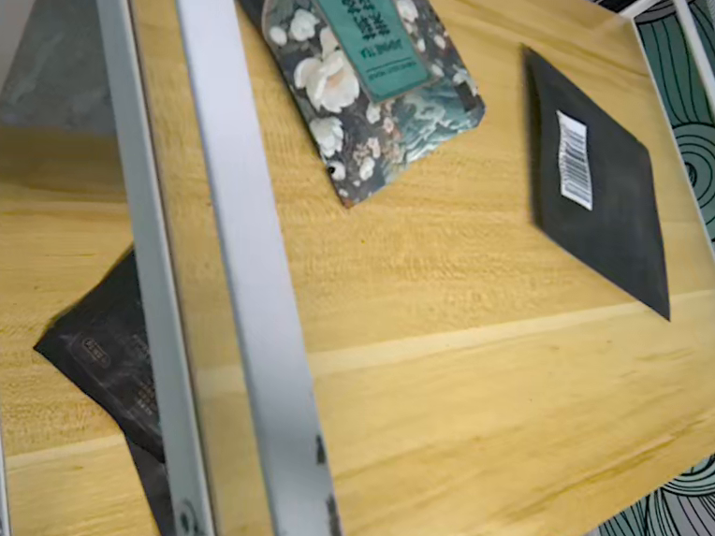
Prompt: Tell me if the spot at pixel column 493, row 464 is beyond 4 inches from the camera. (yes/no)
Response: yes

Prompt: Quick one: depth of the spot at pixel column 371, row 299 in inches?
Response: 6.1

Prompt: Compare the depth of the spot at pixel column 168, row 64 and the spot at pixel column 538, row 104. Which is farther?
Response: spot at pixel column 538, row 104

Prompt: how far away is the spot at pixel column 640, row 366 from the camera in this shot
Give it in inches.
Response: 9.5

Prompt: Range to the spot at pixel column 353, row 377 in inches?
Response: 5.7

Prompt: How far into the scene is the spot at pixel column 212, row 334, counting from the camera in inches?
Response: 4.9

